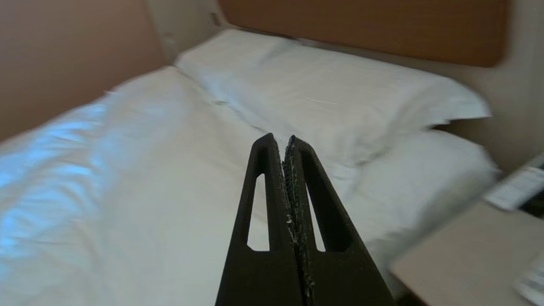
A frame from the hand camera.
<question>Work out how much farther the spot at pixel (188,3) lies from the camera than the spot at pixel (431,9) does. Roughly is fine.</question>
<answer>approx. 1.81 m</answer>
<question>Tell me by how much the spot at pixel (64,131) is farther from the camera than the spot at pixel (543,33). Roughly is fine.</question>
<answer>approx. 1.00 m</answer>
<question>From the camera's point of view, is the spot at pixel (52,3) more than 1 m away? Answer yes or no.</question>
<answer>yes</answer>
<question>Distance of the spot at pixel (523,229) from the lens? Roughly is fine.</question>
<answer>approx. 0.65 m</answer>
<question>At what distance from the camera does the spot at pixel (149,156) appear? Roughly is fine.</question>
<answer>approx. 1.05 m</answer>
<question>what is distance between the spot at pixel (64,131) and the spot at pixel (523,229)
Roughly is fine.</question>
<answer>approx. 1.84 m</answer>
